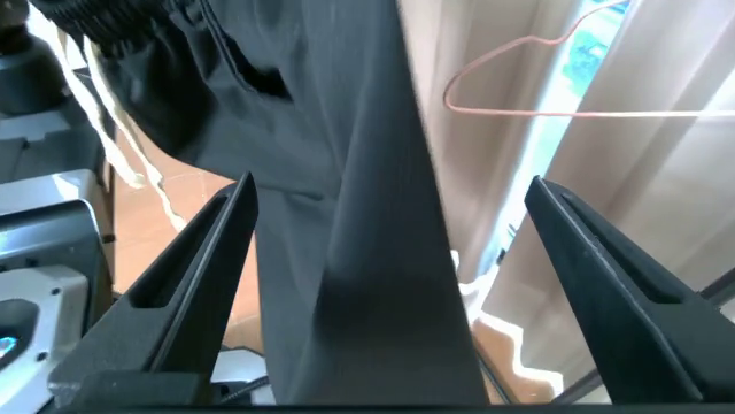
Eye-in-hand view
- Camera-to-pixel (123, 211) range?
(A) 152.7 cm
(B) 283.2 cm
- (A) 152.7 cm
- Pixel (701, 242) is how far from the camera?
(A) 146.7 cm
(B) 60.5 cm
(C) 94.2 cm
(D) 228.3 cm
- (B) 60.5 cm
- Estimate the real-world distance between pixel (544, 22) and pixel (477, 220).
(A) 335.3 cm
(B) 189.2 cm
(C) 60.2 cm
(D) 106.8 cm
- (C) 60.2 cm
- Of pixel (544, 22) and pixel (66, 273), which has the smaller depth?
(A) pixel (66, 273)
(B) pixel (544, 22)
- (A) pixel (66, 273)
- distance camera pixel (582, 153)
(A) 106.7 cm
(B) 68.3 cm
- (B) 68.3 cm
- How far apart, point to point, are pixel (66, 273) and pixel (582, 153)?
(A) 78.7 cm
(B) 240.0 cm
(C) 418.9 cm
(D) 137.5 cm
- (A) 78.7 cm
